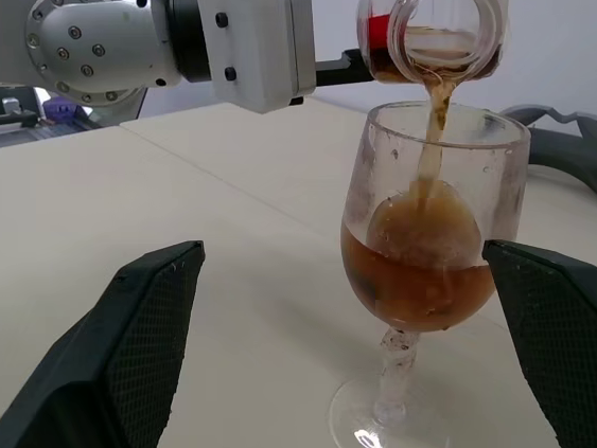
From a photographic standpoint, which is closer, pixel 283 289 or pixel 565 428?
pixel 565 428

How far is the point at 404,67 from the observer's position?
0.14 m

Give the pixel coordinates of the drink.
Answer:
(431, 131)

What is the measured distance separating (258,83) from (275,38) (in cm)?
1.8

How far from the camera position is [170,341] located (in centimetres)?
7.8

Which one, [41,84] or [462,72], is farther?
[41,84]

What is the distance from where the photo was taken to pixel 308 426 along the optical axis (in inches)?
9.25

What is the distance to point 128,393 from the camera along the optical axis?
63 millimetres

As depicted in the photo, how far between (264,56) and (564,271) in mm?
126

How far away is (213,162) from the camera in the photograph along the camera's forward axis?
0.56 m

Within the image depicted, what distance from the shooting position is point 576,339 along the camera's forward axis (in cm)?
6.9

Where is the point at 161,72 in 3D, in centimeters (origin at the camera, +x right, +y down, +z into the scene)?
(-6.7, -7.5, 20.4)

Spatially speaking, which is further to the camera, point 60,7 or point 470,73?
point 60,7

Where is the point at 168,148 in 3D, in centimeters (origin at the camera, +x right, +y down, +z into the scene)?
(-18.8, -10.9, 60.1)

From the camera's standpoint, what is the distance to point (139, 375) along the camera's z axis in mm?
66

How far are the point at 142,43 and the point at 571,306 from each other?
19.9 cm

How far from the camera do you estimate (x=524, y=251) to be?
87mm
